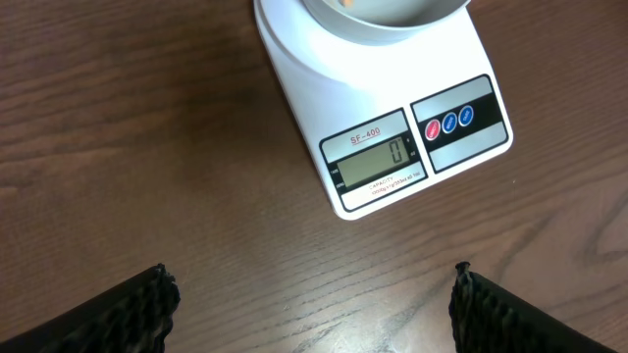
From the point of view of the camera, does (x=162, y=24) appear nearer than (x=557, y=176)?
Yes

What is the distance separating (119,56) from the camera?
0.23 metres

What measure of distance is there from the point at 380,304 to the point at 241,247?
11.2 cm

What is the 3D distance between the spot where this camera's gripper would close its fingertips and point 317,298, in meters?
0.15

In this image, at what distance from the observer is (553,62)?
0.27 metres

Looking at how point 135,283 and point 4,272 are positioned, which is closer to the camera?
point 135,283

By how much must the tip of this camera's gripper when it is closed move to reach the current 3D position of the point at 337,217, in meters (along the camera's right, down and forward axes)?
(0.016, -0.004, 0.146)

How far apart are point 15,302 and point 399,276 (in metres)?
0.27

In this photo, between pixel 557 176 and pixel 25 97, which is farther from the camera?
pixel 557 176

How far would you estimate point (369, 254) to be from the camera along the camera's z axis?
9.52 inches

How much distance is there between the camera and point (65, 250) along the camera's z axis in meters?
0.22

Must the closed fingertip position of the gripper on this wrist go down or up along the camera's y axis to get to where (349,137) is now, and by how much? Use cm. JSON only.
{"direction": "up", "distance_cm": 6.1}

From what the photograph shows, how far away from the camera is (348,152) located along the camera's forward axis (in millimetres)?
225

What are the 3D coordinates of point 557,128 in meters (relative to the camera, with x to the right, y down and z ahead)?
(0.204, -0.041, 0.266)

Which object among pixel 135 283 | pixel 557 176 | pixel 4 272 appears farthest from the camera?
pixel 557 176

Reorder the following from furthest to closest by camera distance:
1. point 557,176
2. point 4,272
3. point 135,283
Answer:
point 557,176 → point 4,272 → point 135,283

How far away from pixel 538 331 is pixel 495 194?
0.702 feet

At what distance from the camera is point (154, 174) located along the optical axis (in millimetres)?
229

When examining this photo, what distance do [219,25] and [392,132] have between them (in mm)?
154

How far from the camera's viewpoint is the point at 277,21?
20.6cm

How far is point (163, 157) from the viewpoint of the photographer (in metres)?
0.23

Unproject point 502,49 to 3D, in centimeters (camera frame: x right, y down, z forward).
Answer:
(15.7, -10.7, 26.5)

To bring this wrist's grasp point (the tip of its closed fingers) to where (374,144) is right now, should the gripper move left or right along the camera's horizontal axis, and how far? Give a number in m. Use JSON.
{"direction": "right", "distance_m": 0.042}

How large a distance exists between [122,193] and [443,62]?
25.1 cm

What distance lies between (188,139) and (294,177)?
8.2 cm

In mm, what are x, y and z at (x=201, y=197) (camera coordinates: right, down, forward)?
(-83, 15, 231)

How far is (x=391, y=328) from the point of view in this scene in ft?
0.79
